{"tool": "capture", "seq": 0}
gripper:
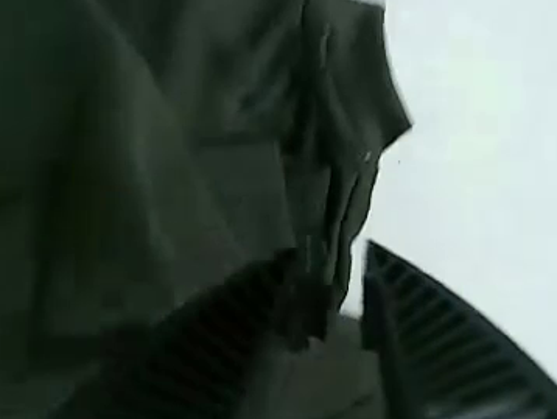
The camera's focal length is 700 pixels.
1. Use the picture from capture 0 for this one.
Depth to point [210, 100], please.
8.5 in
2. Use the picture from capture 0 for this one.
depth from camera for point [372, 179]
9.4 in
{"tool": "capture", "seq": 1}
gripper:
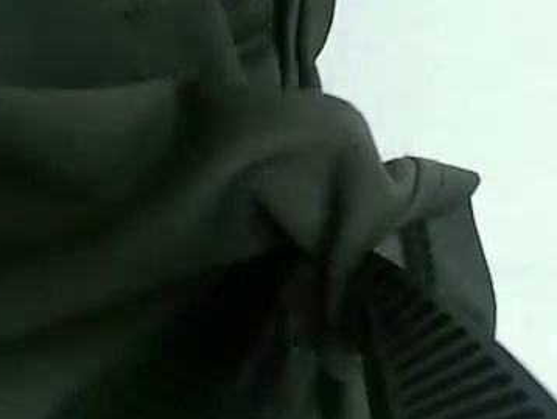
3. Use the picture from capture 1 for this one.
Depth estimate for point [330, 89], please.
6.7 in
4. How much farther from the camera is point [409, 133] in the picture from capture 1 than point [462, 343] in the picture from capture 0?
2.8 in
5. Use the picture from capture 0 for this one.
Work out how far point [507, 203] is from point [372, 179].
2.1 in
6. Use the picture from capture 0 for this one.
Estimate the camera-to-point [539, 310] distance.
9.8 in
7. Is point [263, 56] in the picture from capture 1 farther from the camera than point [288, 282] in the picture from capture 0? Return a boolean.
true
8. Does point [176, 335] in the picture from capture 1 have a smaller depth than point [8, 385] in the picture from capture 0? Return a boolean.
true
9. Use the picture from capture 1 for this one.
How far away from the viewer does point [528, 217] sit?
7.1 in
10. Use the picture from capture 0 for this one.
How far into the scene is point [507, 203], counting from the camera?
9.9 in
